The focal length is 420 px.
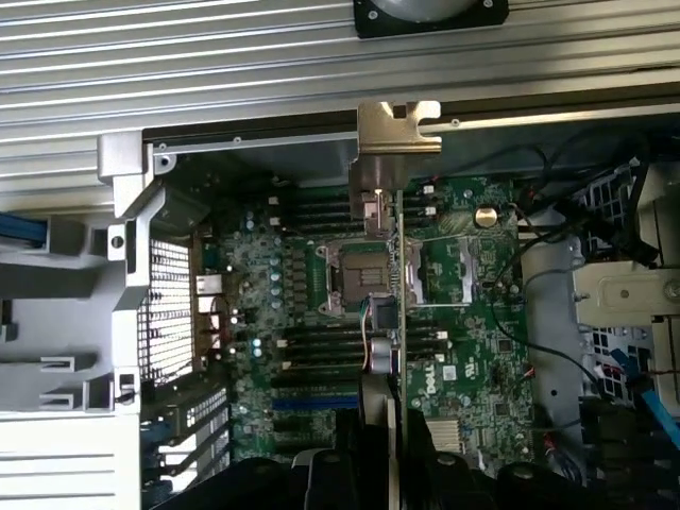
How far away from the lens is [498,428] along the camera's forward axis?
383 millimetres

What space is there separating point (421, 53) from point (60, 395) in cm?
50.4

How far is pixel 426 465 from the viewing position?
0.099 metres

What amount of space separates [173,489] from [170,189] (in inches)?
8.34

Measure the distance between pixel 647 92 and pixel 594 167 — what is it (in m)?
0.131

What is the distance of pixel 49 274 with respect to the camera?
0.380m

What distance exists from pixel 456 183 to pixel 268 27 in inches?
10.57

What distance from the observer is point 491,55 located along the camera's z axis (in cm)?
43.2

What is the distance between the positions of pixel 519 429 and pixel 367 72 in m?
0.384

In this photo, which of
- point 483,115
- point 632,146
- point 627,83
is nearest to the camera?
point 483,115

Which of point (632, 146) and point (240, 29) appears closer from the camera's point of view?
point (632, 146)

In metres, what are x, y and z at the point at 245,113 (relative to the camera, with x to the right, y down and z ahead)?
(-0.100, -0.158, 0.447)

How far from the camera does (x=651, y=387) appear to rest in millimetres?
305

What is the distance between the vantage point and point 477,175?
401 millimetres

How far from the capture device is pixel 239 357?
16.04 inches

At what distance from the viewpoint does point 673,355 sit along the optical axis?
11.90 inches

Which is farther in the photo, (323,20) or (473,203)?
(323,20)

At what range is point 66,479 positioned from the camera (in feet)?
1.418

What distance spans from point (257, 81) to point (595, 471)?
0.477 m

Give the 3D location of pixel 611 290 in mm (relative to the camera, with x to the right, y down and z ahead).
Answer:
(202, 23, 307)

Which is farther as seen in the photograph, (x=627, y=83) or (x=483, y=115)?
(x=627, y=83)

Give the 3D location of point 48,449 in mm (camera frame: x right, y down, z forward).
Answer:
(-307, 201, 436)

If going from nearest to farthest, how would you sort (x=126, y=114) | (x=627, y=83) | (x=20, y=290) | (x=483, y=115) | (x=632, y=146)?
(x=483, y=115), (x=632, y=146), (x=20, y=290), (x=627, y=83), (x=126, y=114)
